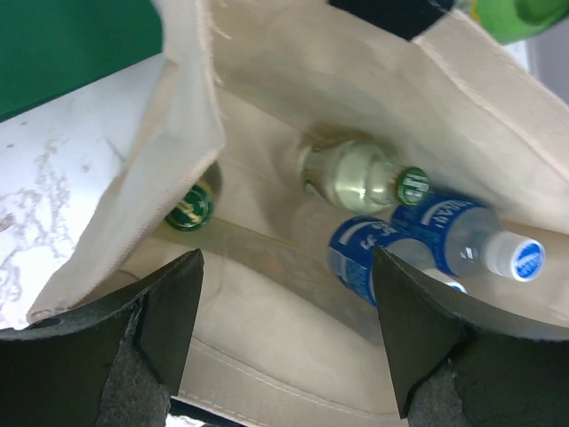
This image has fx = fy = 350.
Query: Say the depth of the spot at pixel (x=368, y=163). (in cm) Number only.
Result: 26.6
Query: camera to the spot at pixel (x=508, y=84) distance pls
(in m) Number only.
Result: 0.145
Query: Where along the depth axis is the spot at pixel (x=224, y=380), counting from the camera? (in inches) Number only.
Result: 5.3
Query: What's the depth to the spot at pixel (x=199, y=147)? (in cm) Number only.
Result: 10.5
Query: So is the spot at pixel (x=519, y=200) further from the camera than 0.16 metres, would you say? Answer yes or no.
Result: Yes.
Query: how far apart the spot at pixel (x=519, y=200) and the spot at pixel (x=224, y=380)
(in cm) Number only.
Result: 22.6
